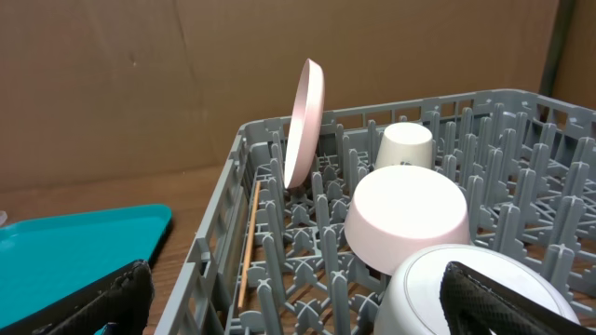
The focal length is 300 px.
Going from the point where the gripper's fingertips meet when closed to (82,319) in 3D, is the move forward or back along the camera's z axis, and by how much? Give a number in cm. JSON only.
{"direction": "back", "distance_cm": 3.0}

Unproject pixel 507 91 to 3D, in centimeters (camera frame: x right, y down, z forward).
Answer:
(36.8, -12.9, 51.8)

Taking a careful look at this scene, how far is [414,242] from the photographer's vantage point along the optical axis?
0.792 feet

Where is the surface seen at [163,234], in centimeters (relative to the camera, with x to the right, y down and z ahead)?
(-19.1, 10.0, 43.6)

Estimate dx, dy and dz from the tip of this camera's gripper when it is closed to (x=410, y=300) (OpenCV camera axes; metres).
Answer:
(0.070, 0.047, 0.088)

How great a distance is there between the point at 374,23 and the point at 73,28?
52.5cm

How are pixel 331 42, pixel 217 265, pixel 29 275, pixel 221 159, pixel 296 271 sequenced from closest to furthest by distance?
pixel 217 265 → pixel 296 271 → pixel 29 275 → pixel 331 42 → pixel 221 159

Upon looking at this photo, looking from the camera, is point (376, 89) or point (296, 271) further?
point (376, 89)

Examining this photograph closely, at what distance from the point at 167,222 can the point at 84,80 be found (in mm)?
337

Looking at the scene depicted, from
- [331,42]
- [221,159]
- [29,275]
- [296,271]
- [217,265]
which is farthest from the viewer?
[221,159]

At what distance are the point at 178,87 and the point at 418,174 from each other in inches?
18.19

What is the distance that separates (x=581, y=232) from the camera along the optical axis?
12.68 inches

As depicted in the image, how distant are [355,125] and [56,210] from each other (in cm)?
56.6

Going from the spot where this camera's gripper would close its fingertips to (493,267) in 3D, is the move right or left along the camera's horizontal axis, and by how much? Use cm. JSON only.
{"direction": "right", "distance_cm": 12.8}

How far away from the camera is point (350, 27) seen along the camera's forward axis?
1.755ft

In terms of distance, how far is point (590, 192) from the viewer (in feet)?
1.232

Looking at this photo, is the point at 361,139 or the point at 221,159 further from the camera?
the point at 221,159

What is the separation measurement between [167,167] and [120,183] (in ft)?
0.315

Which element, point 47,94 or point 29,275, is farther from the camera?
point 47,94

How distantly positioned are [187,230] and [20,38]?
456 millimetres

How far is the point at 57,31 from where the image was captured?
0.516 m

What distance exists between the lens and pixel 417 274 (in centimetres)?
19.7

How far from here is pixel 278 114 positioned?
600 mm

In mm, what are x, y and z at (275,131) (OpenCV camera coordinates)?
(-35, -60, 522)

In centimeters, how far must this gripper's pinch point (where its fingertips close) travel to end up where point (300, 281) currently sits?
23.0

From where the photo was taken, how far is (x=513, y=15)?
0.538 metres

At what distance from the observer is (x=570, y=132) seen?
41.9 cm
